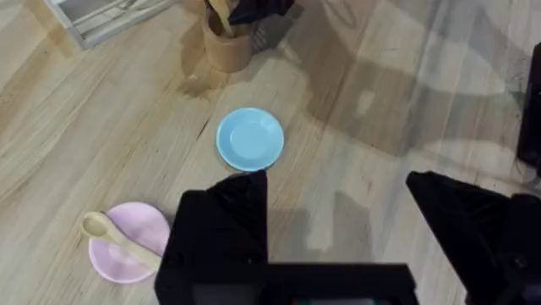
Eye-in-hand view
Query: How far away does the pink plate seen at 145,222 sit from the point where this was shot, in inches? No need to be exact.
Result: 13 in
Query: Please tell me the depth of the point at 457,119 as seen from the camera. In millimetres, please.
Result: 412 mm
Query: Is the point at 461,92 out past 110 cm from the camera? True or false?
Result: false
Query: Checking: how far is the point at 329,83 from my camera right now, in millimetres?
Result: 408 mm
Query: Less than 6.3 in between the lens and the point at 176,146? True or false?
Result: false
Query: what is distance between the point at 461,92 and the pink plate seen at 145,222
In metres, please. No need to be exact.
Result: 0.44 m
